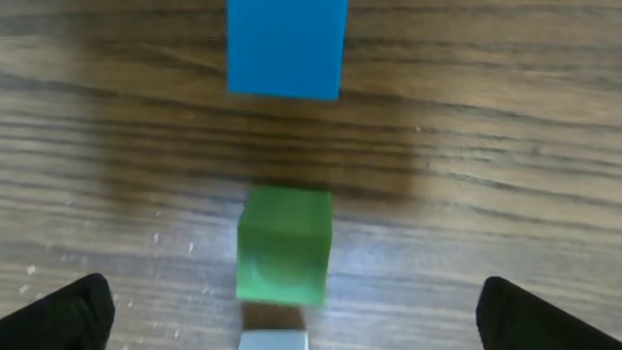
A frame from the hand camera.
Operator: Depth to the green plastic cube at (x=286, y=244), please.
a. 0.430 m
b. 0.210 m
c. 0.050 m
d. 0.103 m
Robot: d. 0.103 m
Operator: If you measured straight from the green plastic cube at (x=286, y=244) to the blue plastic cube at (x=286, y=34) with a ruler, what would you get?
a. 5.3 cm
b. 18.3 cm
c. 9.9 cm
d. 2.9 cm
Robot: a. 5.3 cm
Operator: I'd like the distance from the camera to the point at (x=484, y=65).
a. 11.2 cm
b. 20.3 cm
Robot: a. 11.2 cm
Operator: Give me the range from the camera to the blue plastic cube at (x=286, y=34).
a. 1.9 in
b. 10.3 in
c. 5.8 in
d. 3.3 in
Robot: d. 3.3 in
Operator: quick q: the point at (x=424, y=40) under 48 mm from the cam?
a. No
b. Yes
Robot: a. No
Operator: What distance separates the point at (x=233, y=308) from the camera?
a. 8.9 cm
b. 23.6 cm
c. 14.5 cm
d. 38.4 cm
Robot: c. 14.5 cm
